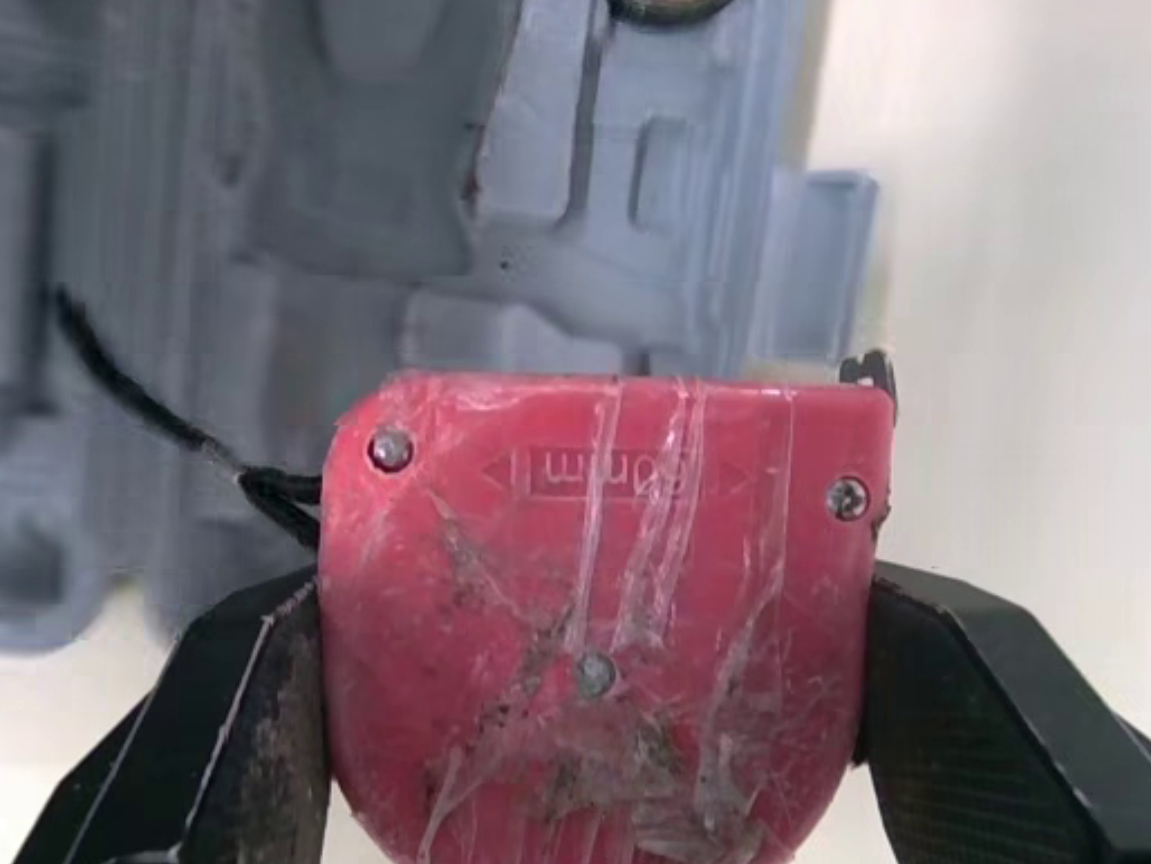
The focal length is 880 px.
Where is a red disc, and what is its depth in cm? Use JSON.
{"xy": [599, 583], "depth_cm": 8.6}
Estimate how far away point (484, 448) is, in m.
0.086
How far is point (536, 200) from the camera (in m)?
0.184
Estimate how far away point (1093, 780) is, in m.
0.058
